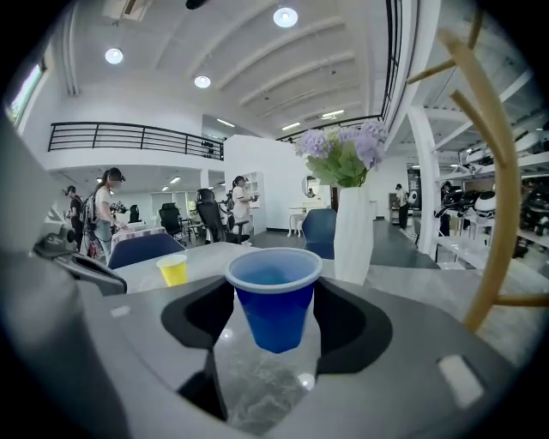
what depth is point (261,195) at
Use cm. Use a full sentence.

The camera sees point (261,195) at a depth of 388.8 centimeters.

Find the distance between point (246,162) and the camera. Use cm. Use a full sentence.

Point (246,162) lies at roughly 416.6 centimeters from the camera.

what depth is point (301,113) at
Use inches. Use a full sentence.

The distance between the lens and point (301,113) is 238.2 inches.

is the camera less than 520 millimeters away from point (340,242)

yes

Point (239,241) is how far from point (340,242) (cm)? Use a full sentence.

Point (239,241) lies at a distance from point (340,242) of about 163.3 centimeters.

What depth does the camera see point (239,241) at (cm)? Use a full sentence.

Relative to the camera, point (239,241) sits at a depth of 171.3 centimeters.

